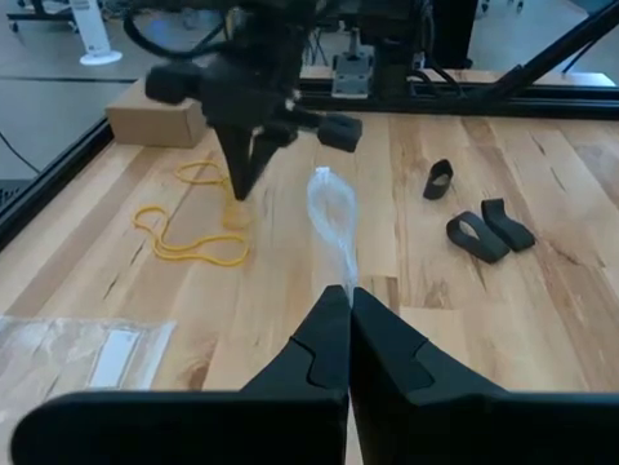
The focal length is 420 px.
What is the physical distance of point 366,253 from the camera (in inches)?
14.54

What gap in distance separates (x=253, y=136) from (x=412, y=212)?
173mm

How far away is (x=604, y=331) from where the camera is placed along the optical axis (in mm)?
302

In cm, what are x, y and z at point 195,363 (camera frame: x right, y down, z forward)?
(-7.9, 9.0, 28.7)

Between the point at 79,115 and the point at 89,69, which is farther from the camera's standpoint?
the point at 89,69

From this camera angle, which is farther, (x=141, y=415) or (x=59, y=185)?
(x=59, y=185)

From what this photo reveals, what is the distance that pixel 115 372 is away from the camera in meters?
0.282

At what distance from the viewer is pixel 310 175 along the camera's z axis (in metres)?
0.469

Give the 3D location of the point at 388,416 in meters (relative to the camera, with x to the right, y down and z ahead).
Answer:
(0.013, 0.029, 0.066)

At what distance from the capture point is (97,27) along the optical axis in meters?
3.063

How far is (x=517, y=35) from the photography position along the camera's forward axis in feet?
10.231

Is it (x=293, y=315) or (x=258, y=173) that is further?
(x=258, y=173)

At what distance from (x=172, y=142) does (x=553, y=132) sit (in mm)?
487

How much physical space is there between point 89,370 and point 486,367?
271 millimetres

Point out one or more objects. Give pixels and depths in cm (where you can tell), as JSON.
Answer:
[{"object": "yellow bands", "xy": [228, 262]}, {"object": "cardboard box", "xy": [157, 119], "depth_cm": 50.1}]

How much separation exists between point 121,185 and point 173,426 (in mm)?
474

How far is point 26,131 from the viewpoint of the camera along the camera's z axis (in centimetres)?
227.2

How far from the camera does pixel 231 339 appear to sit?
0.991 feet
